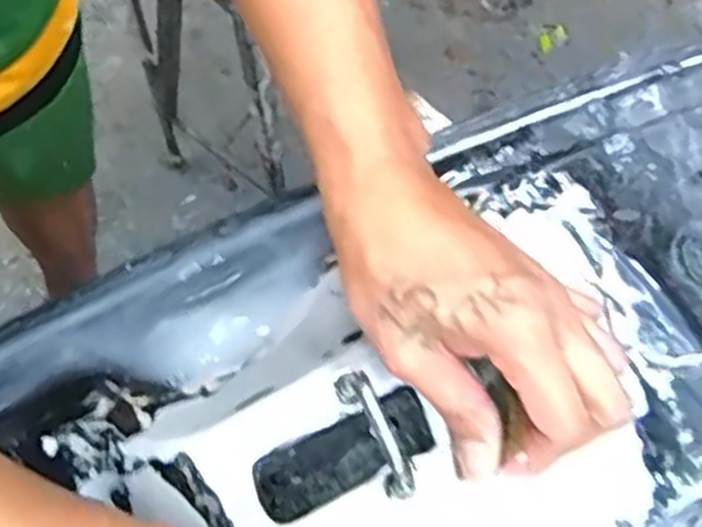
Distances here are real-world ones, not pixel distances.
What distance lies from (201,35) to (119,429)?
3.926ft

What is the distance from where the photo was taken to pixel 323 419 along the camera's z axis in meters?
0.352

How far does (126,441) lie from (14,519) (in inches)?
4.00

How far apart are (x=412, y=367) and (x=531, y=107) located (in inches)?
8.40

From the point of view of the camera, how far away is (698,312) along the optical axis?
430mm

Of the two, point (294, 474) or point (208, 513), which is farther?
point (294, 474)

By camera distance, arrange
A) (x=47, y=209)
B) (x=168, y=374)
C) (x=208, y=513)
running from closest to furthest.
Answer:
(x=208, y=513), (x=168, y=374), (x=47, y=209)

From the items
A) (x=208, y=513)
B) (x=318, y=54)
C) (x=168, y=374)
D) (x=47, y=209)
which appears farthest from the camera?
(x=47, y=209)

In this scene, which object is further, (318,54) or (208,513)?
(208,513)

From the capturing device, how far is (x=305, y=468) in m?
0.421

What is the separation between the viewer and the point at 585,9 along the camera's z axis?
4.999 ft

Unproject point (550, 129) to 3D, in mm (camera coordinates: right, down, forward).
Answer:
(114, -78, 461)

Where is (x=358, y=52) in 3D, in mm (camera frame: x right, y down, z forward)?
(3, -83, 309)

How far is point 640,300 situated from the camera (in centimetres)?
42.8

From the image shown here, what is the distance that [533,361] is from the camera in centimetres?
30.3

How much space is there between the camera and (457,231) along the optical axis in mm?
316

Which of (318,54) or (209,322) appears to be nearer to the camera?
(318,54)

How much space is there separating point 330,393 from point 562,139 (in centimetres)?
20.9

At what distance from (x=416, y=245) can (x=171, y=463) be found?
144 millimetres

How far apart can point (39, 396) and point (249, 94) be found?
109.7 cm

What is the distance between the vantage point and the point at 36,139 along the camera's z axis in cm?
70.7

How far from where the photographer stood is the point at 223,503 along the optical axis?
338mm

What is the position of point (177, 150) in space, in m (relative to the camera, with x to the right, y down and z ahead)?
(-0.289, -0.188, 1.295)
